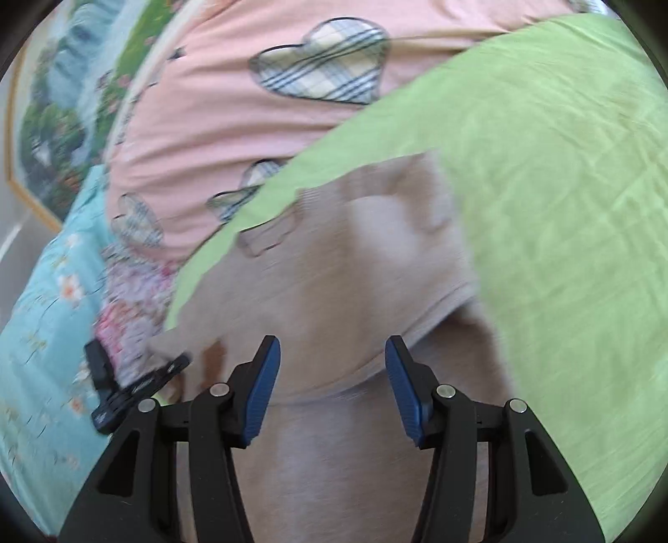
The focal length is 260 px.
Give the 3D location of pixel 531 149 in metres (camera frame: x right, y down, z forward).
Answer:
(0.172, -0.108, 0.149)

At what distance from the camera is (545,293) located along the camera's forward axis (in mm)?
111

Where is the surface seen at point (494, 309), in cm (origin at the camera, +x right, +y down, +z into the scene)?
(10.1, 2.1, 13.4)

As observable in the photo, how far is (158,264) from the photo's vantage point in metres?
0.631

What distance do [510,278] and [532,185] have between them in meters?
0.082

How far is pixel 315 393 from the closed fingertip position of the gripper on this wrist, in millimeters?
79

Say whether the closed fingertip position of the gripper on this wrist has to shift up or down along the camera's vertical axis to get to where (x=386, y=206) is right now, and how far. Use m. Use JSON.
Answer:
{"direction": "up", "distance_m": 0.097}

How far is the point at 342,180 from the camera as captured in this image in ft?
0.983

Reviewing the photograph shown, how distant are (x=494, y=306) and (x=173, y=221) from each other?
0.611 m

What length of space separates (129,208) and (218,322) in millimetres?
437

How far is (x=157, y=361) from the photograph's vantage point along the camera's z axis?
36.3 cm

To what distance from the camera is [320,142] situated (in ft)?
1.217

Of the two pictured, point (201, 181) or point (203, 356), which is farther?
point (201, 181)

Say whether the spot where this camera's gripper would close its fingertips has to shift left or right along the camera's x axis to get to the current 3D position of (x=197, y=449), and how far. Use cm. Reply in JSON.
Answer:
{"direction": "left", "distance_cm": 3.7}

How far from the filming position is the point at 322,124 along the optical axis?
36.2 centimetres

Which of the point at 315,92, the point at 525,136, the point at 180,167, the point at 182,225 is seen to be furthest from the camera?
the point at 182,225

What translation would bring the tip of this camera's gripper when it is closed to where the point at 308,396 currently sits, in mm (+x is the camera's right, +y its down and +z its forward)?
(-19, 60, 59)

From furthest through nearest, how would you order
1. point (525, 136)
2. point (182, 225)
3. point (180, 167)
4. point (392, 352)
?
point (182, 225) > point (180, 167) > point (525, 136) > point (392, 352)

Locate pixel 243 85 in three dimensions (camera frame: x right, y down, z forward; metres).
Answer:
(-0.135, -0.292, 0.298)

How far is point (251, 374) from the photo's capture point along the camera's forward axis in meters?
0.086

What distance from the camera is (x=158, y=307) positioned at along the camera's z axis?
590mm

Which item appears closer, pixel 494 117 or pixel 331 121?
pixel 494 117

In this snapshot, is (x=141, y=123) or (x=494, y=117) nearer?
(x=494, y=117)

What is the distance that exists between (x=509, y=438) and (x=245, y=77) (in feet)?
1.520

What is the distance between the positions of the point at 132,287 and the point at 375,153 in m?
0.691

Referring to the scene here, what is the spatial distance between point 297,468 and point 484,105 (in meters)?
0.404

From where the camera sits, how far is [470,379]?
0.120m
